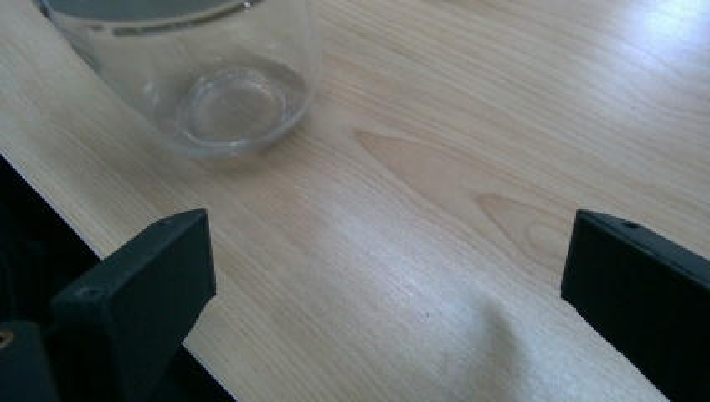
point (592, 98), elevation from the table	0 cm
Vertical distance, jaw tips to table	2 cm
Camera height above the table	12 cm
